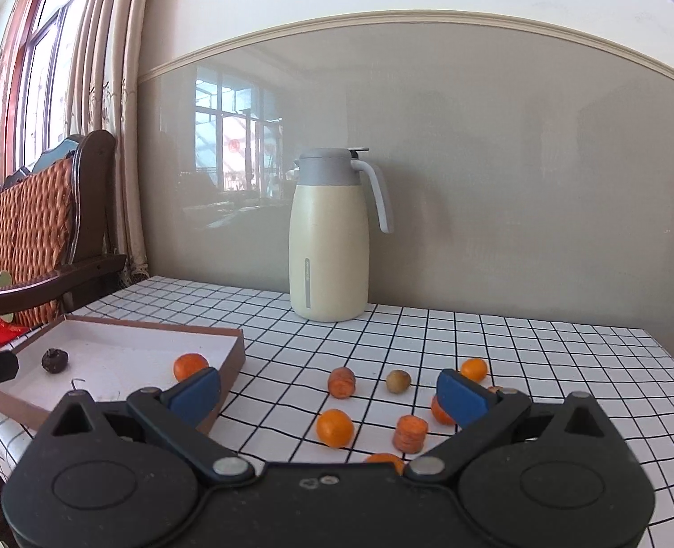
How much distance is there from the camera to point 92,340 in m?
0.416

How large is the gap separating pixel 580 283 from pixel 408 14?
23.39 inches

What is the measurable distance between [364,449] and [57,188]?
0.934 meters

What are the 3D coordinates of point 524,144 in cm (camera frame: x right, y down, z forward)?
(32.6, -23.0, 48.7)

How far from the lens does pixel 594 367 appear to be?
0.363 meters

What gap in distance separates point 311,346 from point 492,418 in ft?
1.309

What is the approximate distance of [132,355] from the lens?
1.302 feet

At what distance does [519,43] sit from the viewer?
17.04 inches

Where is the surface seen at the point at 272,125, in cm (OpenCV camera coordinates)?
(-12.8, -29.9, 62.0)

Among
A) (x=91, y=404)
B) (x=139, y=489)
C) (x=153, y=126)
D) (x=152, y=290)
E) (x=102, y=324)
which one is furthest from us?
(x=153, y=126)

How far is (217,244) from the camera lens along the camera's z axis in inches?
28.68

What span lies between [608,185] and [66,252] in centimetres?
118.2

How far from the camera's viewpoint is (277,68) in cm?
58.5

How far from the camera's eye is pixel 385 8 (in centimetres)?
49.9

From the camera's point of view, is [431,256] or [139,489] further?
[431,256]

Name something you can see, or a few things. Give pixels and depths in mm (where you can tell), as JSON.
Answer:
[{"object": "mandarin", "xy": [190, 365]}, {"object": "box", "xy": [231, 341]}, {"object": "checked worktop", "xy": [540, 341], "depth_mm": 453}, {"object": "jug", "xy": [328, 266], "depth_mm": 504}, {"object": "dried fruit", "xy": [53, 360], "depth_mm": 322}]

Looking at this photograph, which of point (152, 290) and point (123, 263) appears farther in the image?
point (123, 263)

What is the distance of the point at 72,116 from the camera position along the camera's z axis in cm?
68.9
